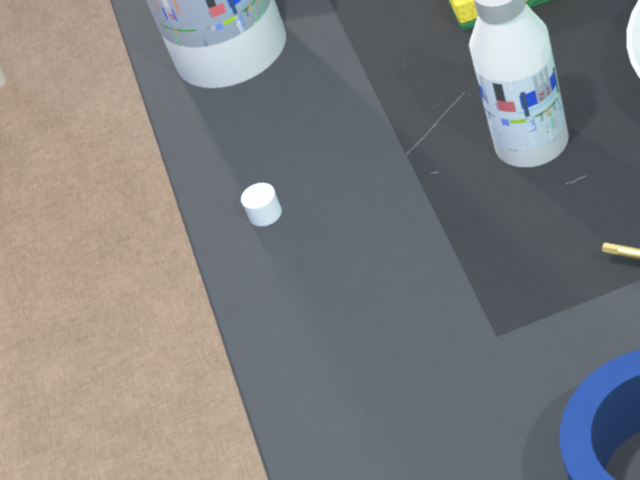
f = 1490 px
Q: I'd like the distance from the camera to the bottle at (518, 83).
A: 91.5 cm
Q: Pick the nearer of the surface at (259, 2) and the surface at (76, 429).
A: The surface at (259, 2)
Q: Is the surface at (112, 29) or is the cap at (261, 204) the farther one from the camera?
A: The surface at (112, 29)
Q: Quick one: depth of the surface at (308, 19)?
A: 113.4 cm
Q: I'd like the distance from the camera to the surface at (636, 17).
A: 97.6 cm
Q: Estimate the distance from the camera to the surface at (549, 133).
A: 95.0 cm
Q: Give me the depth of the surface at (235, 46).
A: 108.2 cm
